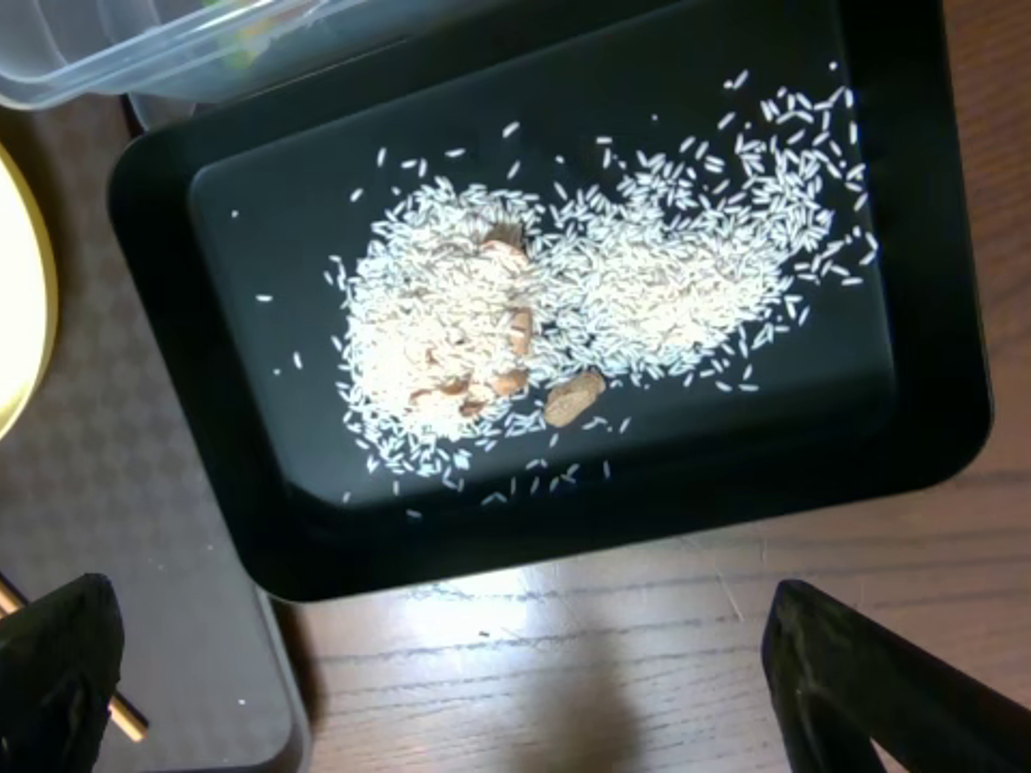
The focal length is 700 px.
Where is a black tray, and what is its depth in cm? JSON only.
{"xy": [862, 426], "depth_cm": 26.4}
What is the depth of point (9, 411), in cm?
30.9
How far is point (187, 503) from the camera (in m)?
0.32
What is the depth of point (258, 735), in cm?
34.8
